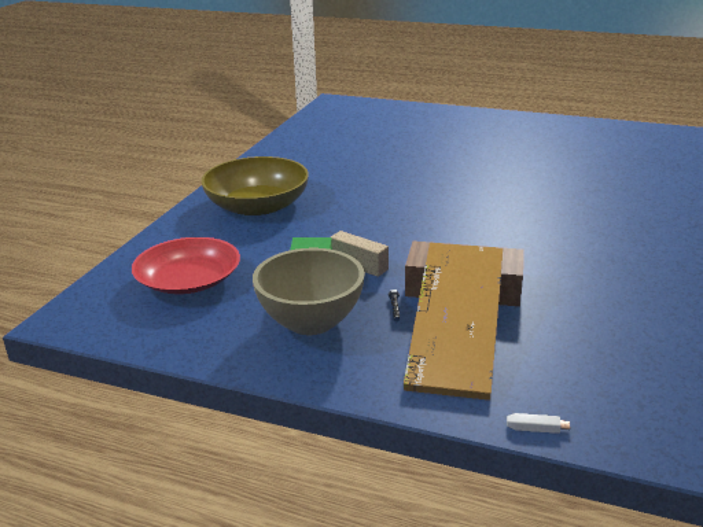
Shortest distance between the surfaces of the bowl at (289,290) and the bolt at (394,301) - 37mm
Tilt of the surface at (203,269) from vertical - 89°
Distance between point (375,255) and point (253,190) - 255mm
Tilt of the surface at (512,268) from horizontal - 2°
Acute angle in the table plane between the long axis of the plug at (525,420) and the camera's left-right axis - 8°
